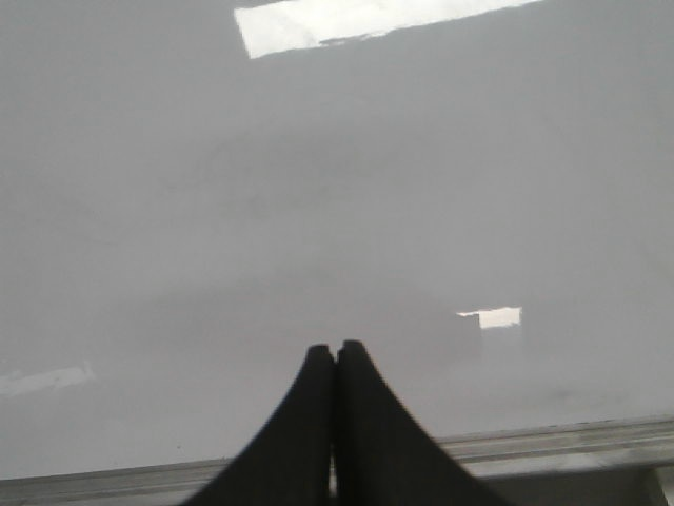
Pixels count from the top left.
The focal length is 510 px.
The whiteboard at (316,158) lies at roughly 24.0 centimeters from the camera.
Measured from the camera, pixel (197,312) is 24.5 centimeters away.
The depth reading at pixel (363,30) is 23.5 centimeters.
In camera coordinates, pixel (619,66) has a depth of 22.8 centimeters.
